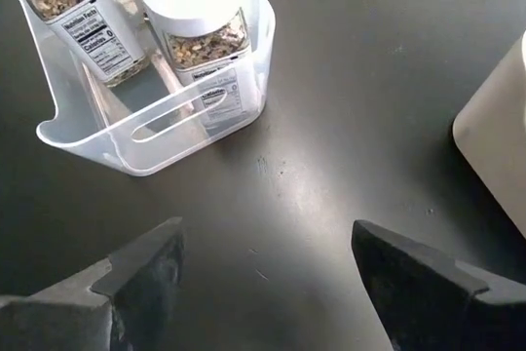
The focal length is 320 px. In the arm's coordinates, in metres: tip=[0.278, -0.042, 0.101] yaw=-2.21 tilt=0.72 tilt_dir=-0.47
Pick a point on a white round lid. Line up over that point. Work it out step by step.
White round lid: pixel (188, 19)
Going straight down, the gripper lands at: (278, 260)
Offset right in the image ≈ -0.032 m
Offset up in the image ≈ 0.090 m
Image right, in the arm's axes = (cos(yaw), sin(yaw)) = (cos(-2.21), sin(-2.21)) = (-0.597, -0.803)
Image up, in the arm's axes = (-sin(yaw), cos(yaw)) = (0.803, -0.597)
Move = offset right × image right + offset up × image up = -0.032 × (-0.597, -0.803) + 0.090 × (0.803, -0.597) = (0.091, -0.028) m
New position = tip + move = (0.278, -0.042) + (0.091, -0.028) = (0.369, -0.070) m
Length of the move = √(0.091² + (-0.028)²) = 0.095 m
Lined up to begin with (within 0.02 m)? 0.095 ≥ 0.02, so no
